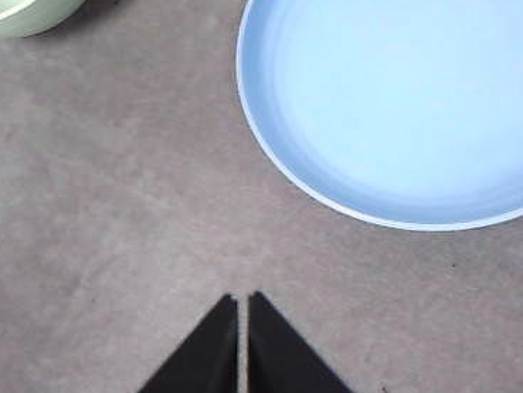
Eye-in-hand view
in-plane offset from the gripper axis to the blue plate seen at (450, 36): 4.4 in right, then 0.4 in up.
